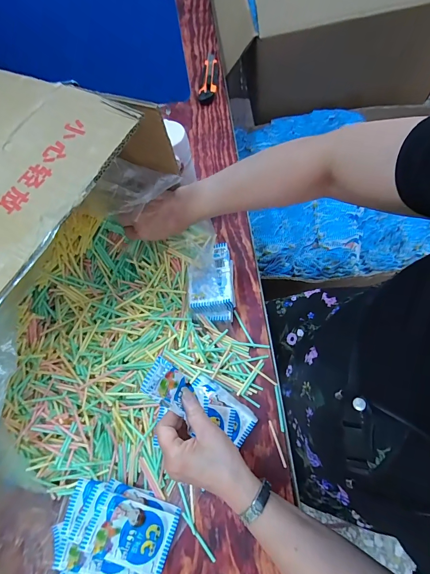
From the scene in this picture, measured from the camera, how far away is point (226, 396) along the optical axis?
1.526 ft

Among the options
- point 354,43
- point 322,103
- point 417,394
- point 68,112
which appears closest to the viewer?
point 417,394

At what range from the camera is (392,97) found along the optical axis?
3.322ft

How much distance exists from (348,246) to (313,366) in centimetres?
41.8

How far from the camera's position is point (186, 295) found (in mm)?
503

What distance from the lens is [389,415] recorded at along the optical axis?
9.76 inches

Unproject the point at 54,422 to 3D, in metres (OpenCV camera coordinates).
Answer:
(-0.218, 0.183, 0.422)

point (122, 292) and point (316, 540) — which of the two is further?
point (122, 292)

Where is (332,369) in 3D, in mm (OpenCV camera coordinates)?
(144, 101, 385)

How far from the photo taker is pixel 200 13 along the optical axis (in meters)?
0.928

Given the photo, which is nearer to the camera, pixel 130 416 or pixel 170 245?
pixel 130 416

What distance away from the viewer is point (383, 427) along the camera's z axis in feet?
0.830

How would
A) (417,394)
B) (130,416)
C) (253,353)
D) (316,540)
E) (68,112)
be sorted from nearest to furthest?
(417,394) → (316,540) → (68,112) → (130,416) → (253,353)

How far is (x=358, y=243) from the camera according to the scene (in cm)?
73.4

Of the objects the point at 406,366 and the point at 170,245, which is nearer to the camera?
the point at 406,366

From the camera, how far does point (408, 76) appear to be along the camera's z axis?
0.934 meters

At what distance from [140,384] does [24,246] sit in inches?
9.83

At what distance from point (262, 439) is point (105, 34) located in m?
0.894

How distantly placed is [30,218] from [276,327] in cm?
40.4

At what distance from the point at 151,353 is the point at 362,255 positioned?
626 mm

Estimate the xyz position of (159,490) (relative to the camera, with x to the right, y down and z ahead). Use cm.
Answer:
(-7.7, 28.2, 43.1)

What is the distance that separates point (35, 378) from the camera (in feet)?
1.453

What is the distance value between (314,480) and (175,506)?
19.5 cm
